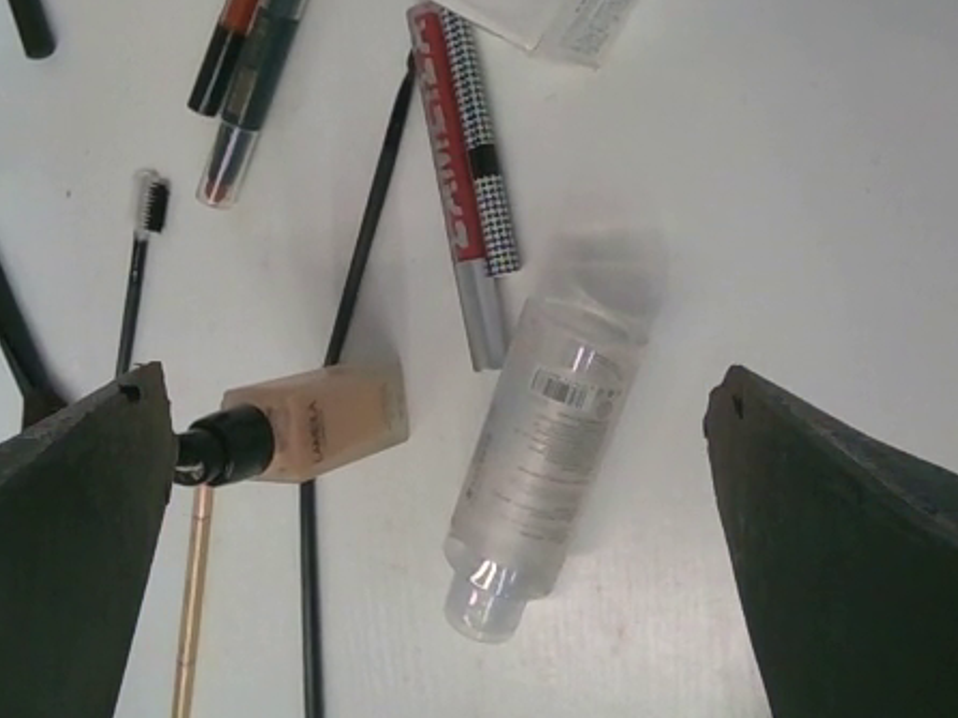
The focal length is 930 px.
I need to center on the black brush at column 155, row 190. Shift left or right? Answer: That's left.
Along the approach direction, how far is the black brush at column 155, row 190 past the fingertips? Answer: About 21.0 centimeters.
